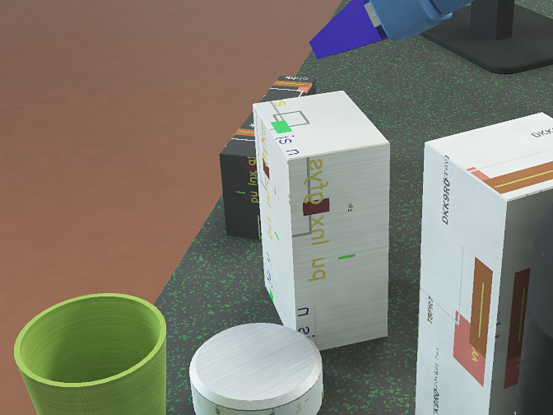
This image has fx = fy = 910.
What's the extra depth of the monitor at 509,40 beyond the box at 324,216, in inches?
21.5
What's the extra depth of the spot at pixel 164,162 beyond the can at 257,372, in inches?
88.4
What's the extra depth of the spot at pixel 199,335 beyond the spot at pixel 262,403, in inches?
4.5
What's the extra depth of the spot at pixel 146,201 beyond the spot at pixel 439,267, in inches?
83.2
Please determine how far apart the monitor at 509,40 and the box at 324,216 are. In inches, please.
25.3
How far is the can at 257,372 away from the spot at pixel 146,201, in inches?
81.6
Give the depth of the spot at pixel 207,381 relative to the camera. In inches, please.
22.4
